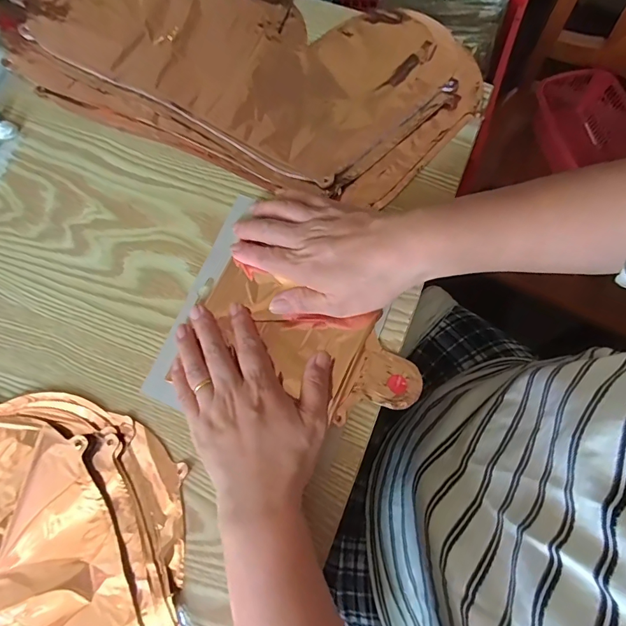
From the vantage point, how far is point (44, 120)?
423mm

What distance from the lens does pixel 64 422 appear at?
33.9 cm

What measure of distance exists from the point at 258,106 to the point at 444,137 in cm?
17.8

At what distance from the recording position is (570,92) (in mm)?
790

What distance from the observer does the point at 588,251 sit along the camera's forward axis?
0.983 ft

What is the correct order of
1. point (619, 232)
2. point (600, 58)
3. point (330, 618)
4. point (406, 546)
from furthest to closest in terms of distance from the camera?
point (600, 58) → point (406, 546) → point (619, 232) → point (330, 618)

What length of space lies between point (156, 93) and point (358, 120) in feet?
0.649

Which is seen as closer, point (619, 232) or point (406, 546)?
point (619, 232)

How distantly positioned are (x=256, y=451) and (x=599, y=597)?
197 millimetres

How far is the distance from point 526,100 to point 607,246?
2.290 feet

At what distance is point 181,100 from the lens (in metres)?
0.413

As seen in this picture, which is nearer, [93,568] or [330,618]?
[330,618]

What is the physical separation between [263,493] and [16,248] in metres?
0.316

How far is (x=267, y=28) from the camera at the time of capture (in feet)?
1.409

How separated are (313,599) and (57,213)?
14.97 inches

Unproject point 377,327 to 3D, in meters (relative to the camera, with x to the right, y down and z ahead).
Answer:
(0.054, 0.012, 0.346)

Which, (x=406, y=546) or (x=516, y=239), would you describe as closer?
(x=516, y=239)

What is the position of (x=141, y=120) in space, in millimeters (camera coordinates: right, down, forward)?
(-165, -186, 415)

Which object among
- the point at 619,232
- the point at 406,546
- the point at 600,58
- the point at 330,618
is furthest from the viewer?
the point at 600,58

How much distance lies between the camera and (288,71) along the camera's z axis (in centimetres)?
41.6

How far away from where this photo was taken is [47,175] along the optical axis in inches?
15.98

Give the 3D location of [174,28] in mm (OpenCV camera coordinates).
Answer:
(-137, -282, 428)

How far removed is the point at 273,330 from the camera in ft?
1.179
